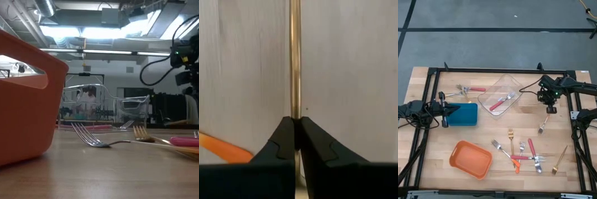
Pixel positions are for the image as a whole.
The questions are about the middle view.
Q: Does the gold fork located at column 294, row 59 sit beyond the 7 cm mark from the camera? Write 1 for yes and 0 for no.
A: 1
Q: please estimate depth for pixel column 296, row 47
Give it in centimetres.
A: 13.7 cm.
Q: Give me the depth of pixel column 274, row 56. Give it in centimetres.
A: 13.6 cm.
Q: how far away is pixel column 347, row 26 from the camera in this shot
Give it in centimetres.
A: 13.9 cm.
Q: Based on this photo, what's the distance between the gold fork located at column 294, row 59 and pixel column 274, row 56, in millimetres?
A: 15 mm.
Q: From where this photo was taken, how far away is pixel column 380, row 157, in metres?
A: 0.164 m.
